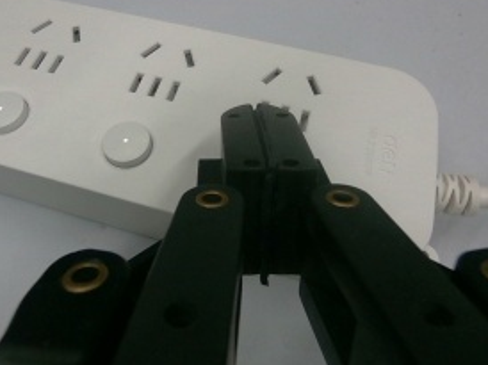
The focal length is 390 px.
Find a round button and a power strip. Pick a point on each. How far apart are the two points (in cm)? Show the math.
Round button: pixel (127, 141), depth ≈ 11.4 cm
Power strip: pixel (54, 100), depth ≈ 12.4 cm
Offset across the image ≈ 2.9 cm
Depth offset = 12.4 - 11.4 = 1.0 cm
Distance = √(offset across the image² + depth offset²) = √(2.9² + 1.0²) = 3.1 cm
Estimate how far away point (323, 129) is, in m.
0.12
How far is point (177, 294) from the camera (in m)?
0.06
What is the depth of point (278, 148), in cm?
8.7
